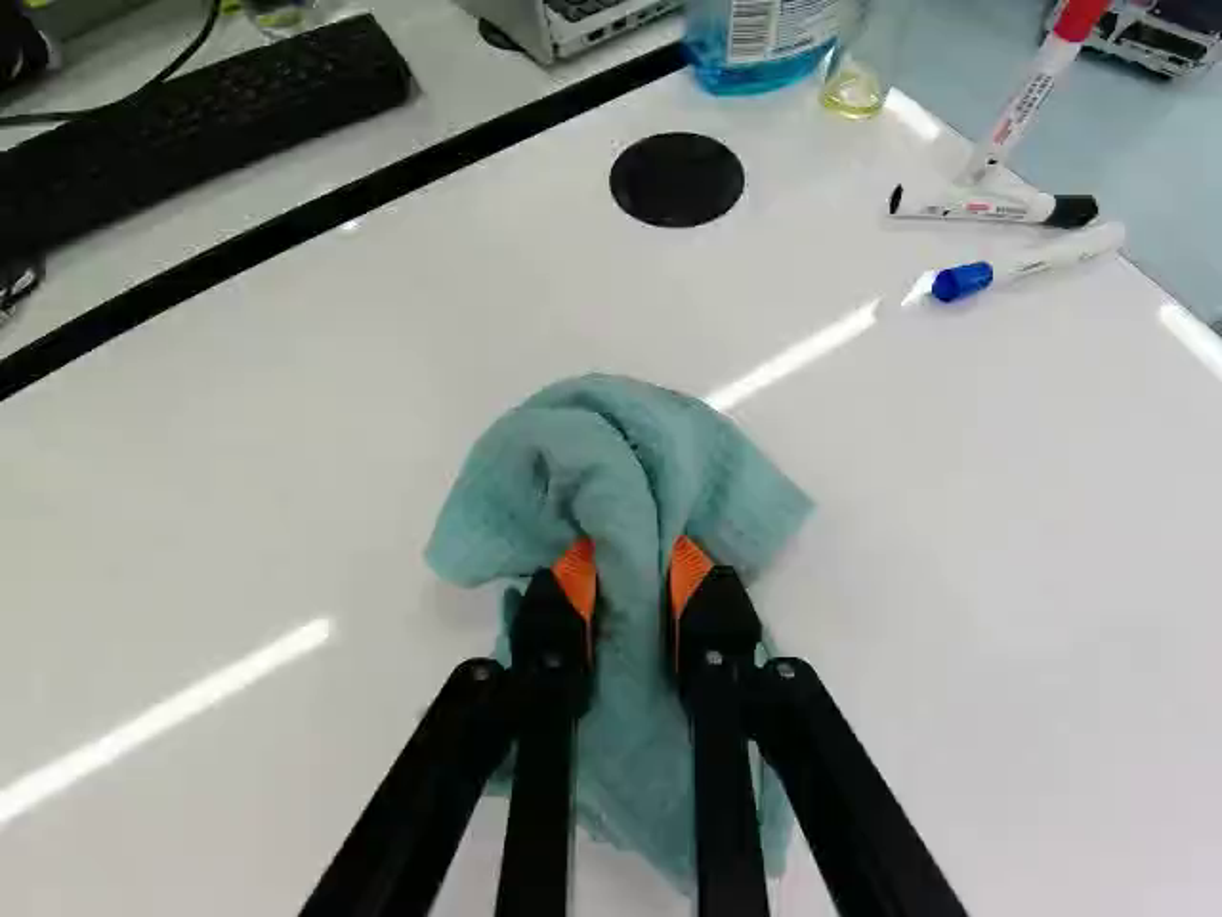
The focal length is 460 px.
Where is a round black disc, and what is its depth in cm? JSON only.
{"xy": [676, 178], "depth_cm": 30.6}
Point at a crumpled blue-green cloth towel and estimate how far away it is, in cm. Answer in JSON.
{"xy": [623, 447], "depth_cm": 15.4}
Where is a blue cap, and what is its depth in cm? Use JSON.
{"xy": [963, 281], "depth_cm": 25.1}
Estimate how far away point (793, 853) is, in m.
0.18
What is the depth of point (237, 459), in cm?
24.5
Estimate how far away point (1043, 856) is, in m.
0.17
